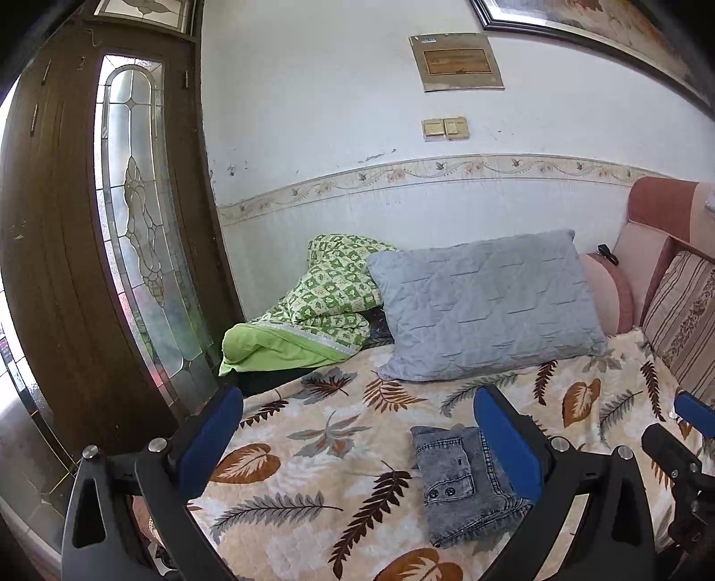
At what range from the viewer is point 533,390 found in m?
0.541

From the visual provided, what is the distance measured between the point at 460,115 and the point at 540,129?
33.1 centimetres

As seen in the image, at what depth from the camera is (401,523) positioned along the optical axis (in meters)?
0.327

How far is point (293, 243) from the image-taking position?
1190 millimetres

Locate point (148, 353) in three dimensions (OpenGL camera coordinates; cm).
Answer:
(-76.7, -17.0, -78.7)

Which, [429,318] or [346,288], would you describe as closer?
[429,318]

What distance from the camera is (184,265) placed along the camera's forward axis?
983 mm

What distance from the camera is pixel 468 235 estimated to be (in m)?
0.971

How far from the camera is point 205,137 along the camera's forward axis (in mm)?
1052

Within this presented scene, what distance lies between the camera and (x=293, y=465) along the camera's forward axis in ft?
1.531

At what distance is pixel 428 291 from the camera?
0.716 meters

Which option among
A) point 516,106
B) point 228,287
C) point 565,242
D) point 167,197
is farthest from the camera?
point 228,287

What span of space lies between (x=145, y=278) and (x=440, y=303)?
1.013 m

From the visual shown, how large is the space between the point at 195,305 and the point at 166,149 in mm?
711

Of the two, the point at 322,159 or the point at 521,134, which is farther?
the point at 322,159

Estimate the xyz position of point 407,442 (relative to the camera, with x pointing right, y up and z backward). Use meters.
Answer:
(0.101, -0.270, -0.496)

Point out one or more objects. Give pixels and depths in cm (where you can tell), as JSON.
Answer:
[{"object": "door", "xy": [58, 250]}, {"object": "pillow", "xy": [487, 309], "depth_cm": 65.7}]

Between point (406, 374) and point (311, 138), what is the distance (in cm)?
98.5
